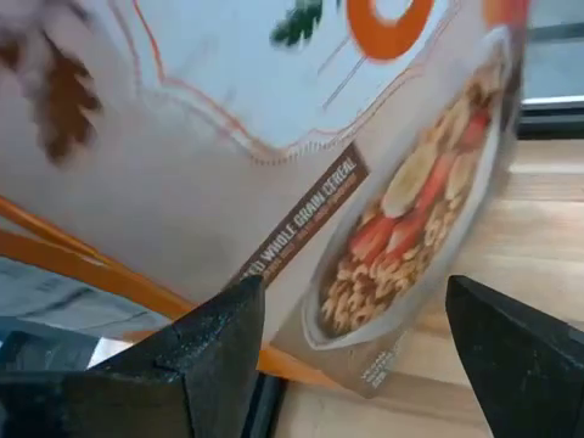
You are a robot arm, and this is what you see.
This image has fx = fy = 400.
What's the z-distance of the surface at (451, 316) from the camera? 10.0 cm.
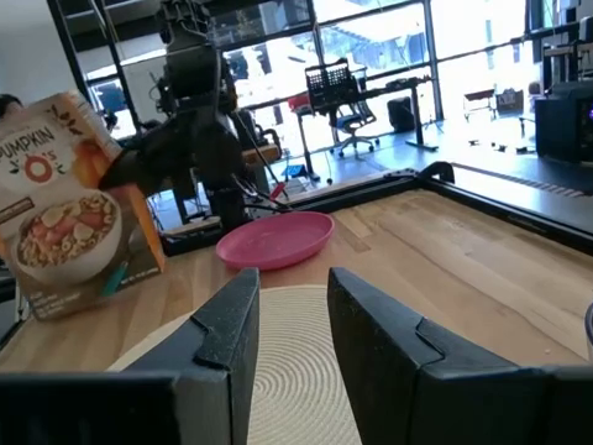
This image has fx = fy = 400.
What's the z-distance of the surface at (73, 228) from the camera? 55.1 cm.
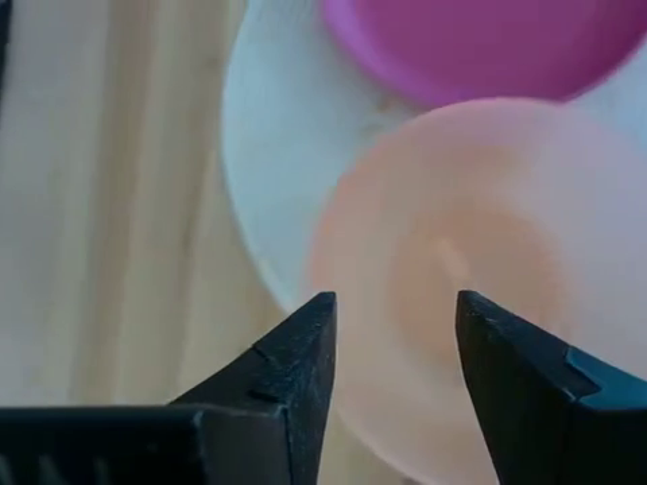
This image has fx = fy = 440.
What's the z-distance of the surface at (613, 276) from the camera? 22.8 cm.
